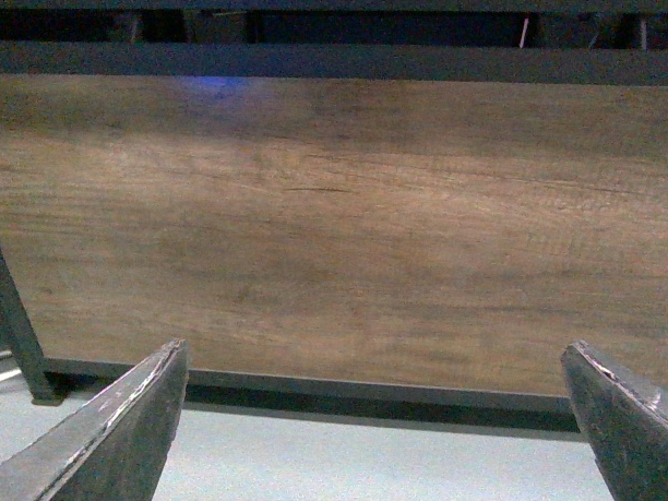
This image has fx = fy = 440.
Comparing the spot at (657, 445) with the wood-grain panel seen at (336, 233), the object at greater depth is the wood-grain panel seen at (336, 233).
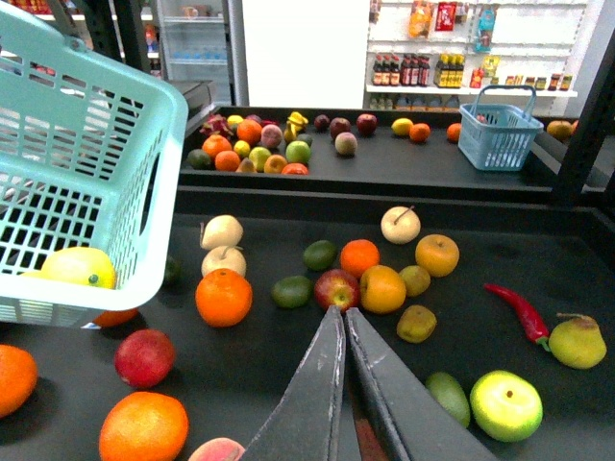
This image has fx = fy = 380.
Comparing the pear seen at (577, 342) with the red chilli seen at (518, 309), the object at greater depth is the red chilli.
